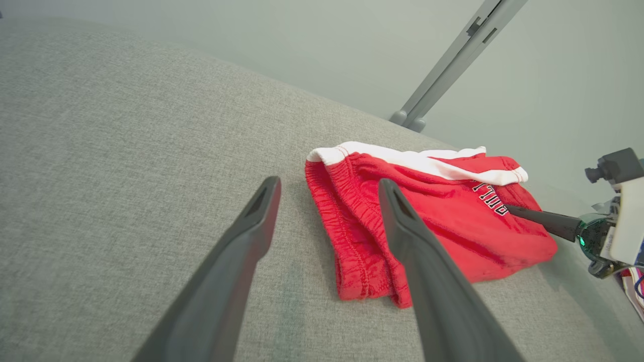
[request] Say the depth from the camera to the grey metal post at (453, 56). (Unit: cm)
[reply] 54 cm
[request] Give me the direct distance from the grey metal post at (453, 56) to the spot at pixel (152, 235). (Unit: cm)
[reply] 63 cm
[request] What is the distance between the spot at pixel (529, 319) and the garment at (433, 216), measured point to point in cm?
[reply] 13 cm
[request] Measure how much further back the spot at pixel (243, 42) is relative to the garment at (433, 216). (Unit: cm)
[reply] 30 cm
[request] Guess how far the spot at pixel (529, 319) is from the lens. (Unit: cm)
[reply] 21 cm
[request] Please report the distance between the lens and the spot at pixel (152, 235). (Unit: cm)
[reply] 14 cm
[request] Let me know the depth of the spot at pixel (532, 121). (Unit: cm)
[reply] 66 cm
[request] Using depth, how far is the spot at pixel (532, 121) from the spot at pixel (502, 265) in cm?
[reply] 66 cm
